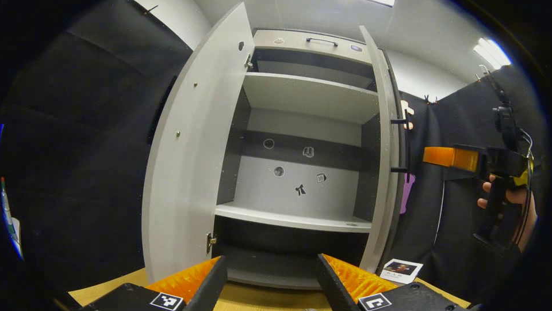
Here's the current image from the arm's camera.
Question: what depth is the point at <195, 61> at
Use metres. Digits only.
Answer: 0.238

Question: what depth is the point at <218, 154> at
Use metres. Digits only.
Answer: 0.398

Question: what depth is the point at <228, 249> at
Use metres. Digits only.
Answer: 0.531

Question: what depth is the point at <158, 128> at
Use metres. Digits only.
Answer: 0.196

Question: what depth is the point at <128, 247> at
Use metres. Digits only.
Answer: 0.618

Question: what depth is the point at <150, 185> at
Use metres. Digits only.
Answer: 0.176

